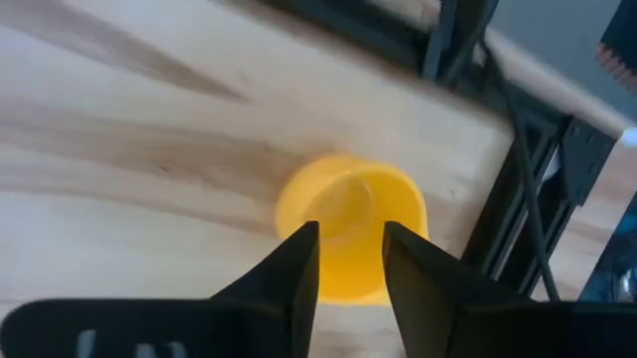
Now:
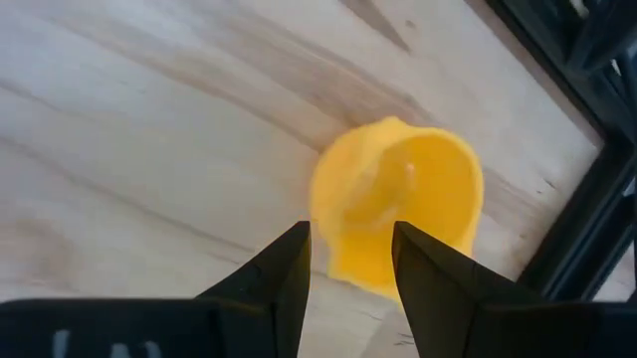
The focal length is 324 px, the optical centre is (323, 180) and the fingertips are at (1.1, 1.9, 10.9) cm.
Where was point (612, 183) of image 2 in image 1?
[527, 168]
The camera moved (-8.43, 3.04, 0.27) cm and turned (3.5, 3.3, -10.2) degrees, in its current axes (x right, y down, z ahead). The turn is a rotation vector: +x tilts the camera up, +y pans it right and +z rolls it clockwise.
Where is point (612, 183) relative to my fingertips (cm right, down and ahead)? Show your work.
In image 1: (527, 168)
Lens distortion: small
Without the rotation = (527, 168) rotated by (-3.5, -3.3, 10.2) degrees = (500, 221)
Parallax in x = 500 - 612 = -112 px
Pixels from centre = 500 - 323 = 177 px
Depth = (focal length · move right - pixels from centre · move ahead) / parallax = (324 · (-8.43) - 177 · 0.27) / (-112) = (-2731.32 - 47.79) / (-112) = -2779.11 / (-112) = 24.8 cm
Right of the camera ≈ 22.5 cm
Down from the camera ≈ 0.2 cm
From the fingertips = (right, down, depth) - fingertips = (22.5, 0.2, 24.8) - (1.1, 1.9, 10.9) = (21.4, -1.7, 13.9) cm
Between the fingers? no
